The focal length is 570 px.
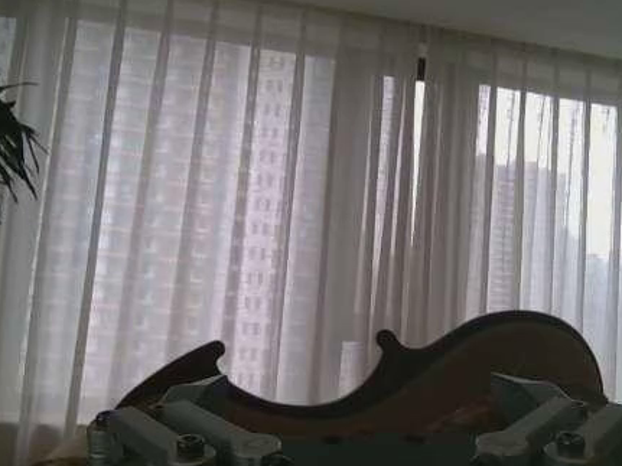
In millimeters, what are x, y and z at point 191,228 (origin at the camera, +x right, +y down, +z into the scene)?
(-501, -19, 2410)

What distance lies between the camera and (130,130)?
2.423 meters

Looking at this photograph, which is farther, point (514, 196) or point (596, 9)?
point (514, 196)

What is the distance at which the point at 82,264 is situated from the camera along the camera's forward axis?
2.330 meters

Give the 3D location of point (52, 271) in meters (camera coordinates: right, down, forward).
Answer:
(-1.037, 0.157, 2.311)

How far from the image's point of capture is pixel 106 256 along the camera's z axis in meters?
2.345

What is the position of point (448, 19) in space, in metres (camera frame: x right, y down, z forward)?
(0.587, -0.913, 2.434)

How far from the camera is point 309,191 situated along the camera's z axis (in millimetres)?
2511

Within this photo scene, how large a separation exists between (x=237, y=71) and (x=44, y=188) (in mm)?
943

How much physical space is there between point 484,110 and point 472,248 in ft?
2.211

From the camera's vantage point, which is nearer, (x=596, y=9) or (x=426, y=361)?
(x=426, y=361)

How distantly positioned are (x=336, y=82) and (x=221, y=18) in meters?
0.577

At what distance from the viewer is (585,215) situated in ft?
8.923

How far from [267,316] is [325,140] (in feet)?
2.683

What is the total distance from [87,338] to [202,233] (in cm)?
62.5

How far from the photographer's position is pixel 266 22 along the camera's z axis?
256.6cm

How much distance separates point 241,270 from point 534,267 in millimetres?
1372

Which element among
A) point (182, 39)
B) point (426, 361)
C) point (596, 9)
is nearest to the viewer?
point (426, 361)

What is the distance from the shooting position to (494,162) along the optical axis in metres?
2.690

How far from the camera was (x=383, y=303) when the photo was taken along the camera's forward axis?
8.225ft

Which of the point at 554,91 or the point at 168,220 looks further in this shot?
the point at 554,91

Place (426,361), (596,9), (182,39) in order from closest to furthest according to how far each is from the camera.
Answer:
(426,361)
(596,9)
(182,39)

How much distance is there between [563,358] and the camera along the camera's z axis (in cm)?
190.2
